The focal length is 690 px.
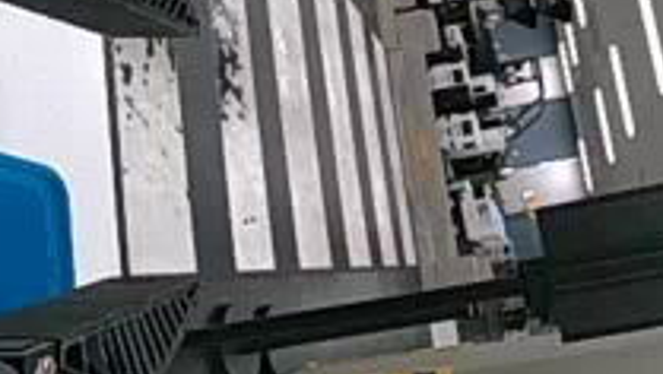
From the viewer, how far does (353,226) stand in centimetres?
453.2

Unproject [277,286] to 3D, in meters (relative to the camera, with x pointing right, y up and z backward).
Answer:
(-0.224, -0.435, -3.110)

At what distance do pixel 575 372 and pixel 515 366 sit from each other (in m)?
0.192

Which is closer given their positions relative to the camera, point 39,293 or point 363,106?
point 39,293

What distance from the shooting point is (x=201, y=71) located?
2.755 meters

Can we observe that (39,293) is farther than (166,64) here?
No

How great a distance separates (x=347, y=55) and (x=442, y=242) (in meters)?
2.815

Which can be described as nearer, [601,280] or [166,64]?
[601,280]

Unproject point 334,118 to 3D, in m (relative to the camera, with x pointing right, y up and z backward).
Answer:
(0.035, 0.456, -4.594)

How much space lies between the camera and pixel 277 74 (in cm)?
361.1

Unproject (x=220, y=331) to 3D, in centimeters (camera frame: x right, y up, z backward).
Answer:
(-26.4, -35.2, -175.9)

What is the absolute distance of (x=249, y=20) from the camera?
3342 millimetres

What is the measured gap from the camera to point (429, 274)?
680.5 cm

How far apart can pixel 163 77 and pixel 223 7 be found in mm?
760

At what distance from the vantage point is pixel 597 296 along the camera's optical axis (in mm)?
1562

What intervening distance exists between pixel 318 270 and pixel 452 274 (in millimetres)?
3542

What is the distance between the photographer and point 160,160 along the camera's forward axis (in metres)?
2.339

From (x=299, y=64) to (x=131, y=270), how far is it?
7.179 feet

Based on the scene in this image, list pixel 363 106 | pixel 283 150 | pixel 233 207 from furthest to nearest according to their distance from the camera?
pixel 363 106 → pixel 283 150 → pixel 233 207

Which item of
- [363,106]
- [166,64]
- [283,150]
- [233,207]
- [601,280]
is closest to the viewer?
[601,280]

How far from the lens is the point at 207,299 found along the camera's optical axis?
2475 millimetres

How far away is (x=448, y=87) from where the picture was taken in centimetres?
819.6

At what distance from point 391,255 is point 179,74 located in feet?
10.755
